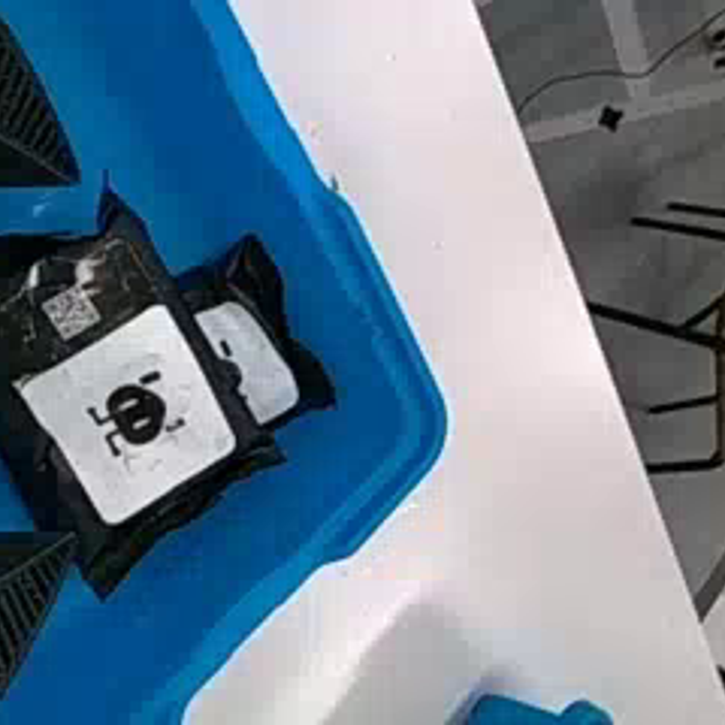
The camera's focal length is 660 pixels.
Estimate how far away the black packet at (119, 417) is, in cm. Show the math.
Physical size ≈ 12.8 cm
Edge pixels: (1, 237), (186, 520)
Size in the image = √((186 - 1)² + (520 - 237)²) = 338 px
Depth = focal length × physical size / size in the image = 660 × 12.8 / 338 = 25.0 cm
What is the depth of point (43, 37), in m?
0.24
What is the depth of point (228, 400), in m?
0.25
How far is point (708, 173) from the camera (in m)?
1.94
